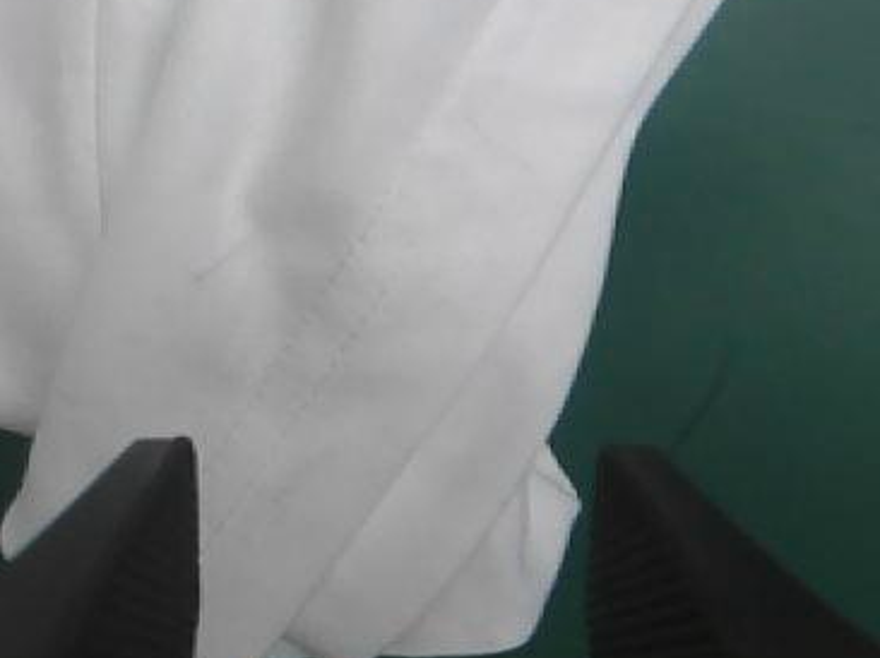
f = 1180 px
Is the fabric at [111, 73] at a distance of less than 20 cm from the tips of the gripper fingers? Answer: yes
